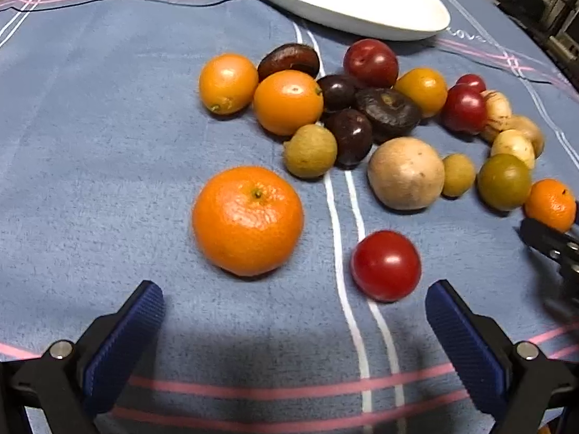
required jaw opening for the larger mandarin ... 4.3 centimeters.
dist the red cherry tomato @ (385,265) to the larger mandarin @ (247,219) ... 5.9 centimeters.
